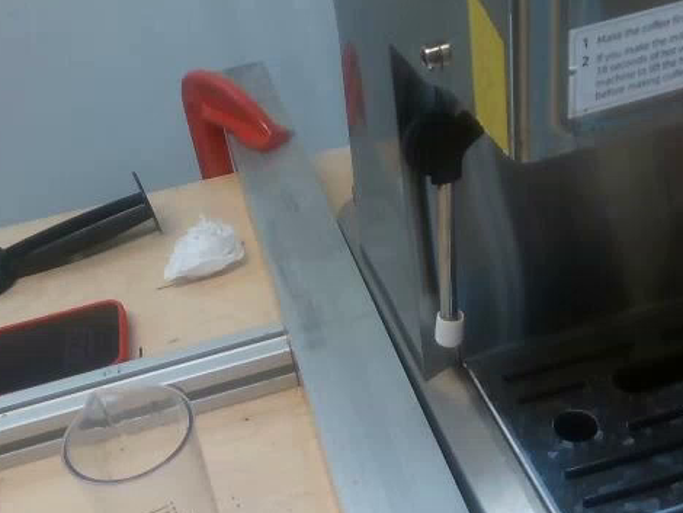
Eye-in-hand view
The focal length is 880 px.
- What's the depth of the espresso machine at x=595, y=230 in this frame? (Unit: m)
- about 0.407 m
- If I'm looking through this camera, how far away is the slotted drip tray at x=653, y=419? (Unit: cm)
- about 38.3 cm
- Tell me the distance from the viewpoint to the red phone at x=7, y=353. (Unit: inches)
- about 21.5 in
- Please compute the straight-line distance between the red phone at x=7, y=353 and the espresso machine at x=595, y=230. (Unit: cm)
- about 36.1 cm
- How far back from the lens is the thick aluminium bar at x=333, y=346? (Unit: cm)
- about 45.9 cm
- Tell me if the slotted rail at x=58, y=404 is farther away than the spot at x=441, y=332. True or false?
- true
